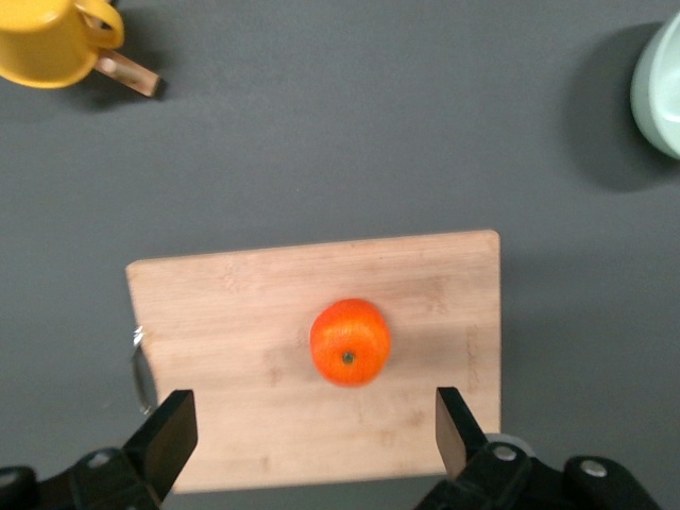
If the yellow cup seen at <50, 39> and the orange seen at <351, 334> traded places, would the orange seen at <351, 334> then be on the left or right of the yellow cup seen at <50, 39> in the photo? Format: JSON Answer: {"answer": "left"}
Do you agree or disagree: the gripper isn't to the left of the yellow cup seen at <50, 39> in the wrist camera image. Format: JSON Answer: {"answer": "agree"}
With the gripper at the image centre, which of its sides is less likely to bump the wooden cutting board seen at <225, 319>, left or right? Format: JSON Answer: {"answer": "right"}
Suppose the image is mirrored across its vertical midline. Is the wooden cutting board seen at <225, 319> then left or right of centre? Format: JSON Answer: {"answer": "right"}
